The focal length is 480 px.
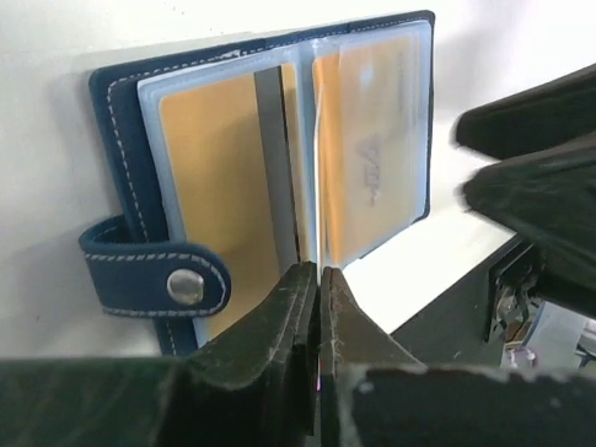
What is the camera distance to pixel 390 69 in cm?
19.6

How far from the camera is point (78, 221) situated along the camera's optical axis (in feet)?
0.444

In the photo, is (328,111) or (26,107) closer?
(26,107)

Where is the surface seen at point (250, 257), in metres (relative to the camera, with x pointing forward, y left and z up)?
(0.170, 0.017, -0.012)

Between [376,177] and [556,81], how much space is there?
0.080 meters

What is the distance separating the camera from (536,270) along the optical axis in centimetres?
39.9

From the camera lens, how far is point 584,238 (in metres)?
0.133

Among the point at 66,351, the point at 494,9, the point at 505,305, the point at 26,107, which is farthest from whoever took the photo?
the point at 505,305

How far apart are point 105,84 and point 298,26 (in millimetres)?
72

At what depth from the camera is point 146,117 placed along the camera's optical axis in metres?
0.132

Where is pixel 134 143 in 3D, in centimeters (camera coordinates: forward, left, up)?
(13.2, 4.4, 2.2)

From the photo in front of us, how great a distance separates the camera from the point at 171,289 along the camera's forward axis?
119 mm

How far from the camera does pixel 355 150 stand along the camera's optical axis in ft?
0.640

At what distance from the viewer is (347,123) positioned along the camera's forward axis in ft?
0.614

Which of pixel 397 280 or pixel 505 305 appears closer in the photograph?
pixel 397 280

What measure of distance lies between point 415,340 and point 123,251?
0.224m

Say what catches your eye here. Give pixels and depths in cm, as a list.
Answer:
- dark blue card holder (121,104): 12.8 cm
